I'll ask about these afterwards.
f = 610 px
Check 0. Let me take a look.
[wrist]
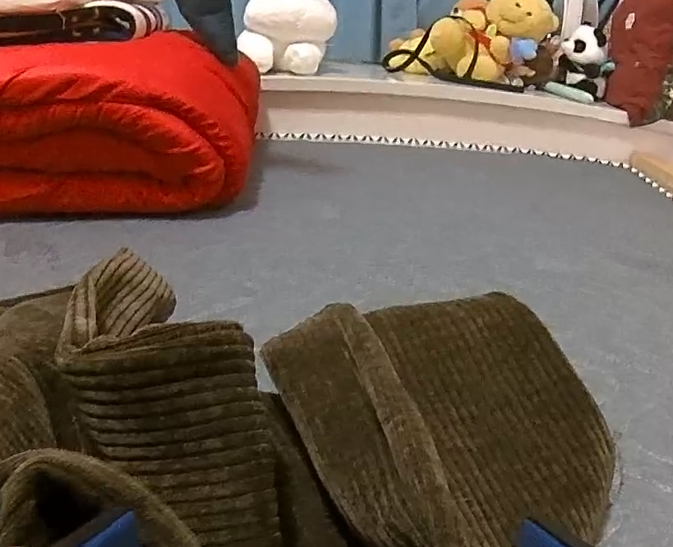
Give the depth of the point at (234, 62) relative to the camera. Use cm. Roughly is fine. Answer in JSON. {"answer_cm": 97}
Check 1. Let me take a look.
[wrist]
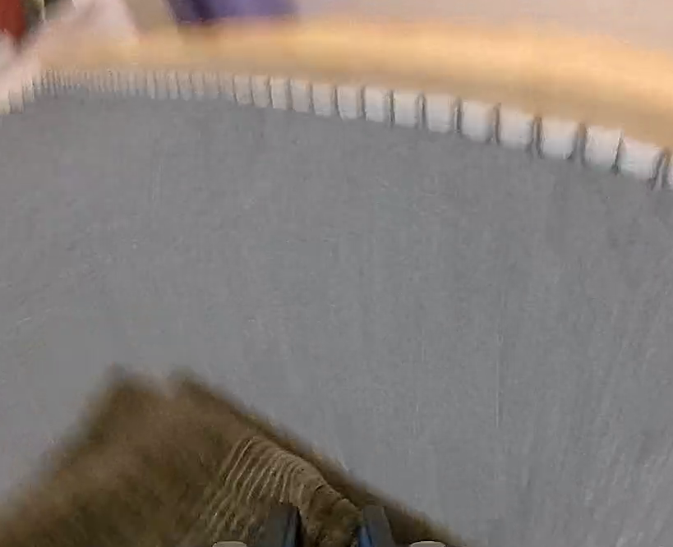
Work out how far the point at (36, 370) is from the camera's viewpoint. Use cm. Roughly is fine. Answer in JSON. {"answer_cm": 43}
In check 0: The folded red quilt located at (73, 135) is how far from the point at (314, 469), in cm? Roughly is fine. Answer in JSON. {"answer_cm": 66}
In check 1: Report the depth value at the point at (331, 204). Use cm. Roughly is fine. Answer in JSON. {"answer_cm": 47}
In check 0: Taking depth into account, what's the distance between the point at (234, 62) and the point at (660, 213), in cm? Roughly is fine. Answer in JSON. {"answer_cm": 79}
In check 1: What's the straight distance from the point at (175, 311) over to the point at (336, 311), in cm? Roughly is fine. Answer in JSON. {"answer_cm": 12}
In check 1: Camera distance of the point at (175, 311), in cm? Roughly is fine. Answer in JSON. {"answer_cm": 42}
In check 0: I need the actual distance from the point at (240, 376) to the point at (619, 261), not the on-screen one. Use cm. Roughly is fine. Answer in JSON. {"answer_cm": 65}
